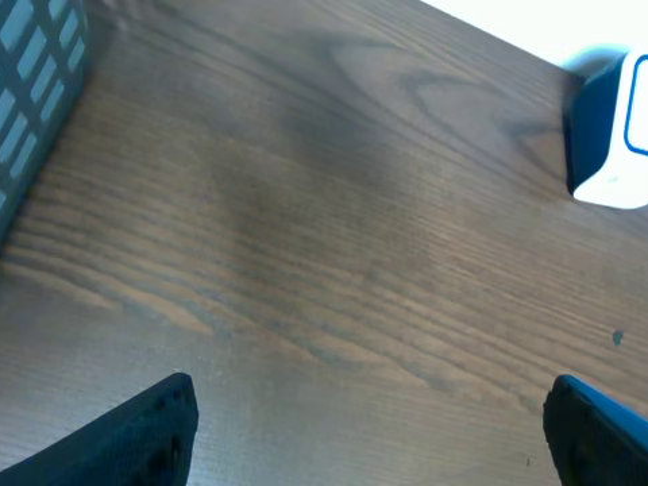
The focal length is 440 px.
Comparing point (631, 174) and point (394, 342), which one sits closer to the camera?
point (394, 342)

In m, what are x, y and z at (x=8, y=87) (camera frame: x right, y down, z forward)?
(-0.146, -0.073, 0.218)

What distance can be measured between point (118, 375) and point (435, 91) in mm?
340

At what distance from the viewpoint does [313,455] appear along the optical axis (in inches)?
11.68

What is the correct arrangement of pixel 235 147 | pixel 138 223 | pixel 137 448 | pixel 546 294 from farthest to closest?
pixel 546 294
pixel 235 147
pixel 138 223
pixel 137 448

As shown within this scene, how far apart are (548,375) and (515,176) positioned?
18.0cm

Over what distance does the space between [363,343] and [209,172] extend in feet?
0.56

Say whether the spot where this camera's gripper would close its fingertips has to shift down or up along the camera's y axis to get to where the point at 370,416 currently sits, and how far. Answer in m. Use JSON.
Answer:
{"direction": "down", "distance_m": 0.090}

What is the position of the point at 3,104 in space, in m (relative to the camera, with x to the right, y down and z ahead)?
(-0.148, -0.064, 0.218)

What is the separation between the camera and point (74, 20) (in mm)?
264

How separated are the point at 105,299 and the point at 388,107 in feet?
0.87

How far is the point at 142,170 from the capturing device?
0.32 metres

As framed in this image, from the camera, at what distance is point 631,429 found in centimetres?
6.4

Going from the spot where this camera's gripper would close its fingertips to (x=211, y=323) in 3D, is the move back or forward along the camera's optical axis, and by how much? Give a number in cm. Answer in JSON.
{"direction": "forward", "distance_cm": 21.0}

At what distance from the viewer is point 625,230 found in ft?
1.33

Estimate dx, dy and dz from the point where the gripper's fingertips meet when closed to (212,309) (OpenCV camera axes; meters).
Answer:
(-0.084, 0.012, 0.212)

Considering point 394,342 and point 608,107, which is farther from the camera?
point 608,107

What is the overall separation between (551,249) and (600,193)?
0.237 feet

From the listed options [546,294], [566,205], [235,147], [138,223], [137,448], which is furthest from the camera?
[566,205]

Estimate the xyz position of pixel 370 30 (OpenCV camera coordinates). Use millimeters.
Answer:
(43, -195, 399)

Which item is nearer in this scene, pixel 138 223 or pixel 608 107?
pixel 138 223

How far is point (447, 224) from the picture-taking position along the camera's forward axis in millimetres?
364

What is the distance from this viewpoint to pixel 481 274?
359 millimetres

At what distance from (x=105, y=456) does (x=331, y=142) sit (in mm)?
315

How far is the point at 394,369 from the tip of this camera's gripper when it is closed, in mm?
241

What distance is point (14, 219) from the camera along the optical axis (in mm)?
296

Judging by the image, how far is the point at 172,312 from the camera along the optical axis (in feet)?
0.99
